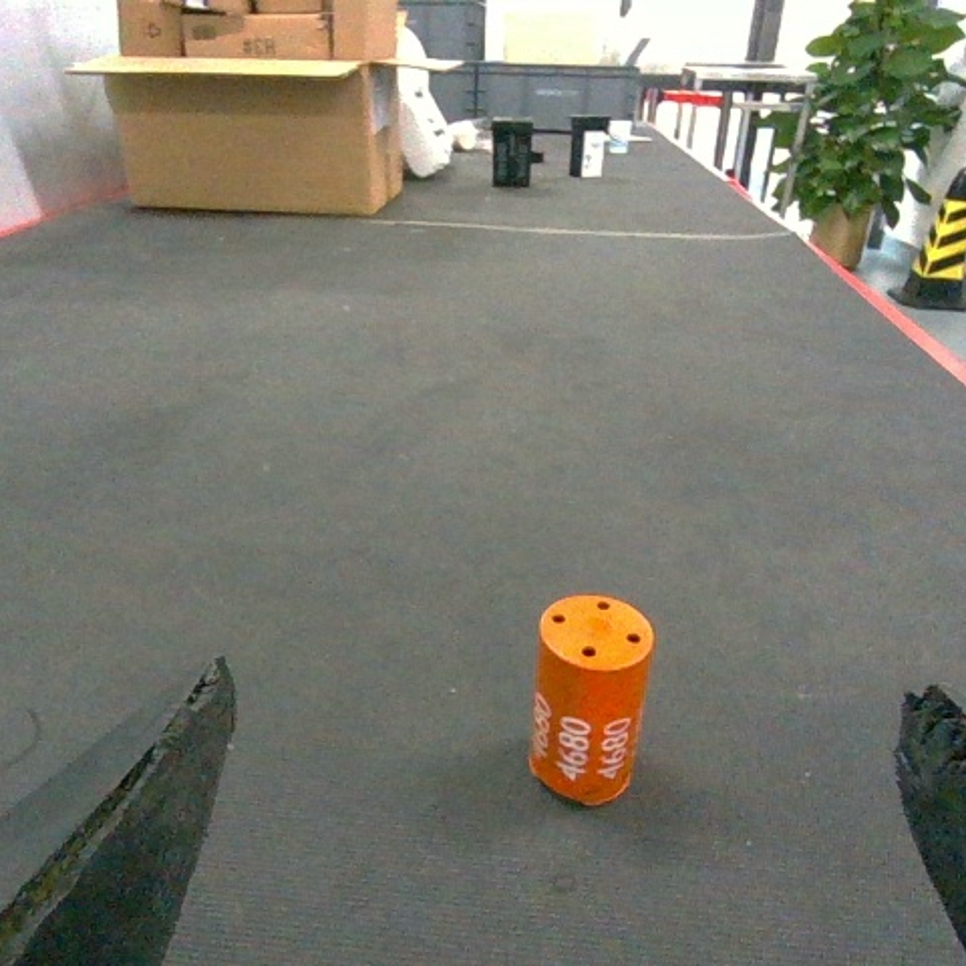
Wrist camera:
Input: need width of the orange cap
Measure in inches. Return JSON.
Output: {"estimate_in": 1.7}
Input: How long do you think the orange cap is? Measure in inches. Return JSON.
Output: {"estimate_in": 3.5}
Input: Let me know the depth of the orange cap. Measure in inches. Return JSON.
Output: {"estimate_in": 12.1}
